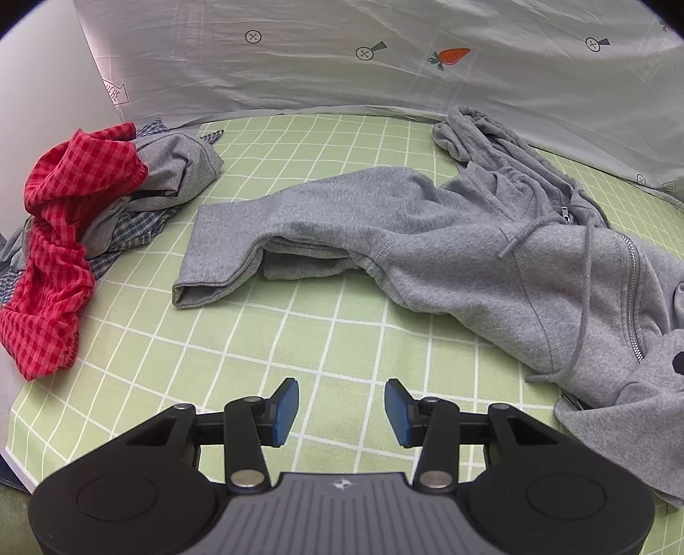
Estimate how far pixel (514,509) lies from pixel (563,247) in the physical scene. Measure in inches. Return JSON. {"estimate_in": 8.4}
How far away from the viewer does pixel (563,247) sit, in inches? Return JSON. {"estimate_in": 7.5}
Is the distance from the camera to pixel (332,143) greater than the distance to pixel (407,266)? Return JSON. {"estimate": true}
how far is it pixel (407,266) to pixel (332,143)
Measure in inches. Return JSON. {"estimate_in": 10.6}
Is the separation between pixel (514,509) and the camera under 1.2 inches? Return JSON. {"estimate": false}
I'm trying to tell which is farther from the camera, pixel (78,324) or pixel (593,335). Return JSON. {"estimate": "pixel (78,324)"}
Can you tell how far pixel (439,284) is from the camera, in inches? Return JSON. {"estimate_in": 9.2}
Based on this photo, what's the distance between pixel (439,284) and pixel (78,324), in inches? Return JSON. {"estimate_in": 13.8}
